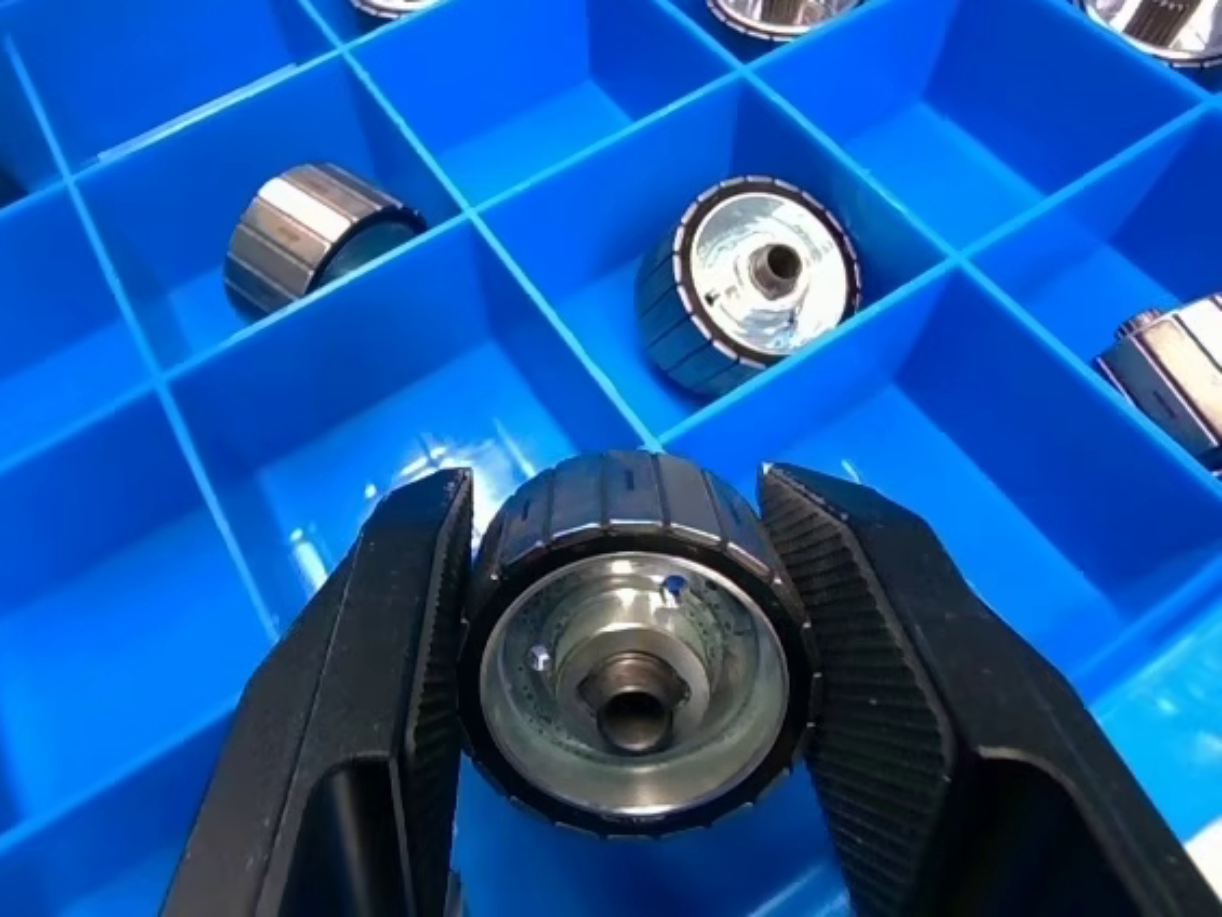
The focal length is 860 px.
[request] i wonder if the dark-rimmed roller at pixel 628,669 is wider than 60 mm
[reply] No
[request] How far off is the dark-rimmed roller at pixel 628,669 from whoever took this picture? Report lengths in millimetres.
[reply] Approximately 75 mm
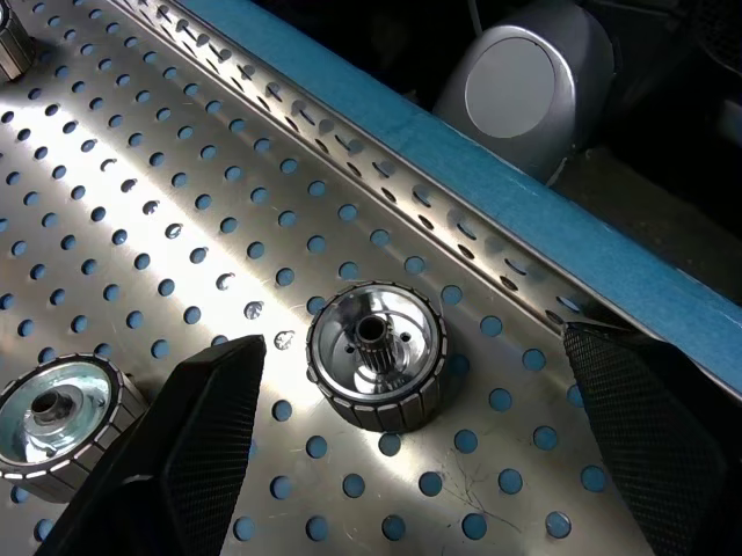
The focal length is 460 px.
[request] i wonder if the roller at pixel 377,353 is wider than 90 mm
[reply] No
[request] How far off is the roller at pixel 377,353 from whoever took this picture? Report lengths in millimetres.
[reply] Approximately 116 mm
